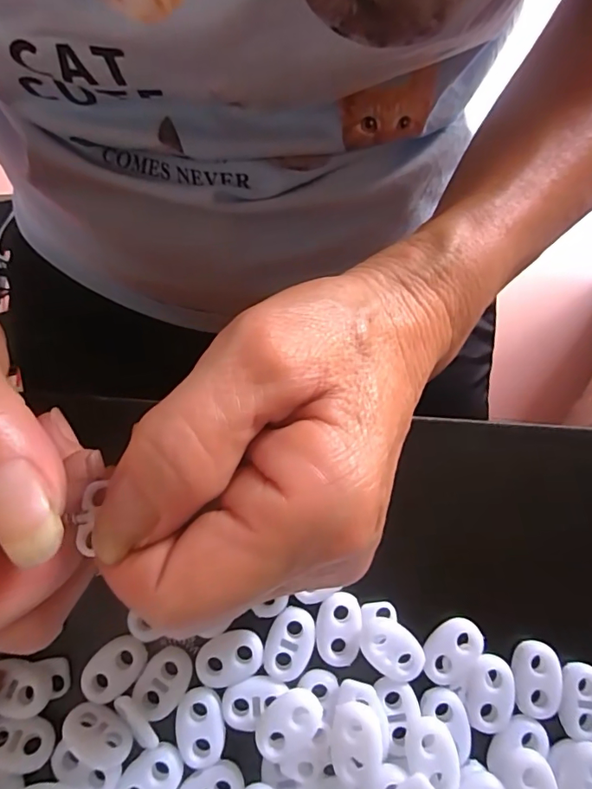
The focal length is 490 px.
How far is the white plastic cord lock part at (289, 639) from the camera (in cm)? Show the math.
Opposite edges: (301, 608), (277, 681)
Physical span: about 2.5 cm
Span in pixels = sqrt((301 - 277)^2 + (681 - 608)^2) = 77 px
Depth = focal length * physical span / span in pixels = 490 * 2.5 / 77 = 15.9 cm
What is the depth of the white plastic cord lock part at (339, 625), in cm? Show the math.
Opposite edges: (338, 591), (338, 667)
Physical span: about 2.5 cm
Span in pixels = 667 - 591 = 76 px
Depth = focal length * physical span / span in pixels = 490 * 2.5 / 76 = 16.1 cm
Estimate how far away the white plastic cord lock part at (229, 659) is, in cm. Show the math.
Opposite edges: (195, 659), (262, 659)
Physical span: about 2.2 cm
Span in pixels = 262 - 195 = 67 px
Depth = focal length * physical span / span in pixels = 490 * 2.2 / 67 = 16.1 cm
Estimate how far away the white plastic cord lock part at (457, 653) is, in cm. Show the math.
Opposite edges: (453, 618), (453, 688)
Physical span: about 2.3 cm
Span in pixels = 688 - 618 = 70 px
Depth = focal length * physical span / span in pixels = 490 * 2.3 / 70 = 16.1 cm
